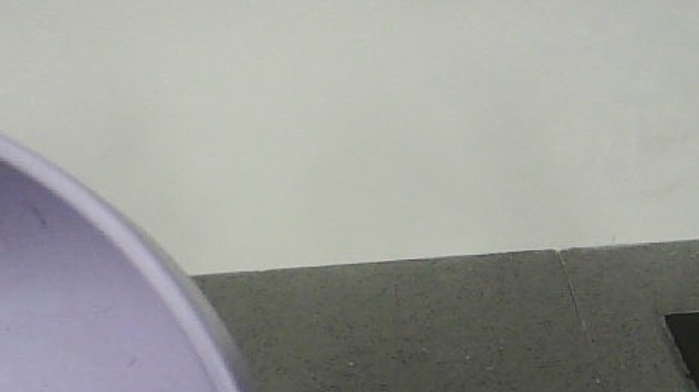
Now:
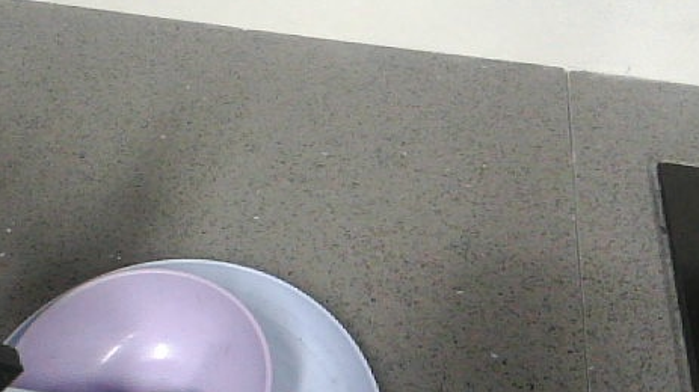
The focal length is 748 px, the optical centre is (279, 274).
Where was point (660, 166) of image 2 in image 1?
[668, 318]
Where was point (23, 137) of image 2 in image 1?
out of view
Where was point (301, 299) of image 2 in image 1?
out of view
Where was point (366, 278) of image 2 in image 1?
out of view
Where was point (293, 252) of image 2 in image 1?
out of view
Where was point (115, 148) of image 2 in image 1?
out of view
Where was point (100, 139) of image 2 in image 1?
hidden
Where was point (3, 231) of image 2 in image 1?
out of view
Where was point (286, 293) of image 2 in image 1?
out of view
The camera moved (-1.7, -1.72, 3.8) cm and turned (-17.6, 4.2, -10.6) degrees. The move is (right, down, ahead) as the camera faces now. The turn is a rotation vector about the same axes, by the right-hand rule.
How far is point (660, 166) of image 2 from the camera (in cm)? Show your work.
In image 1: (668, 318)
Lens distortion: small
With the camera's turn undone = (668, 318) rotated by (17.6, -4.2, 10.6) degrees = (613, 154)
Disparity in x = 613 - 660 = -47 px
Pixels from centre = 613 - 279 = 334 px
Depth = (focal length × move right - pixels from centre × move ahead) / disparity = (748 × (-1.7) - 334 × 3.8) / (-47) = (-1271.6 - 1269.2) / (-47) = -2540.8 / (-47) = 54.1 cm
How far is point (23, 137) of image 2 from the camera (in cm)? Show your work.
In image 1: out of view, so can't triangulate
Depth ≈ 55.9 cm
